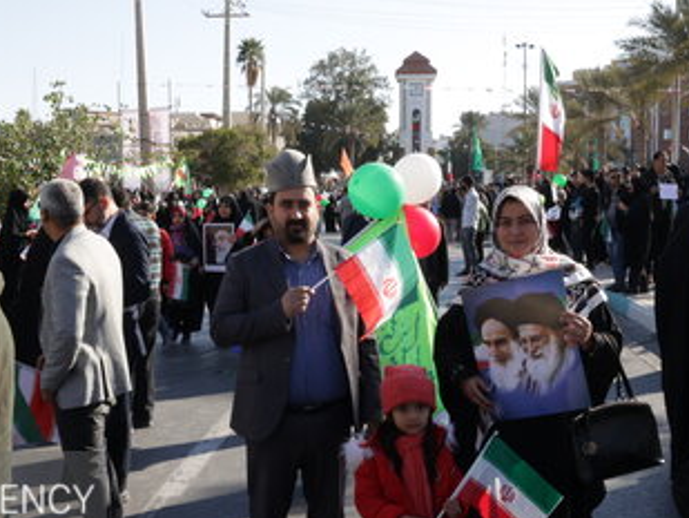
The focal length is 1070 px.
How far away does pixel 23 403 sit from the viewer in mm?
5301

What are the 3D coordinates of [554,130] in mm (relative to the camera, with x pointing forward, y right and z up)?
(8226, 1596, 980)

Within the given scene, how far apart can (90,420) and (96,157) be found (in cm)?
2181

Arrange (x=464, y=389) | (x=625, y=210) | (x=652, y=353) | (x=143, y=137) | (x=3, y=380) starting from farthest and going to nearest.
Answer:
(x=143, y=137) → (x=625, y=210) → (x=652, y=353) → (x=464, y=389) → (x=3, y=380)

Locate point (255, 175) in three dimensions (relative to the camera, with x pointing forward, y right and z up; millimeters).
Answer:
(55238, -4638, 4335)

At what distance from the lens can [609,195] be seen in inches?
801

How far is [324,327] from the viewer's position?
4427 millimetres

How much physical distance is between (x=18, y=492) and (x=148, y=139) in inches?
1474

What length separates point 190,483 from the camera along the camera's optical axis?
22.2 feet

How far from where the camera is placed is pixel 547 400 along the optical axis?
13.2 ft

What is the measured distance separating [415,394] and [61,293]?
192 cm

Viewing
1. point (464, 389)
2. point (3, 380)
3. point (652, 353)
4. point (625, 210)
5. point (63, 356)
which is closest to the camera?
point (3, 380)

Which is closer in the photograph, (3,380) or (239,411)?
(3,380)

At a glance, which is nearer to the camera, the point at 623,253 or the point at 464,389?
the point at 464,389

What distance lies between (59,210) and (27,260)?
0.70 m

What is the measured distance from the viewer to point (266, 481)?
431 cm

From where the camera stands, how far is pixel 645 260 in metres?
16.9

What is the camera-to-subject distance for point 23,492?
6502 millimetres

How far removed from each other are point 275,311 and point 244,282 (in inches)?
9.5

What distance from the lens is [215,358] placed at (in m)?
11.7

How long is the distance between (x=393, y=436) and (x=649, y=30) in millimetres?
30079

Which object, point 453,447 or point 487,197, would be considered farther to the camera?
point 487,197

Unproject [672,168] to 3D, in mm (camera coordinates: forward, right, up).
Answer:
(20071, 6065, 1678)
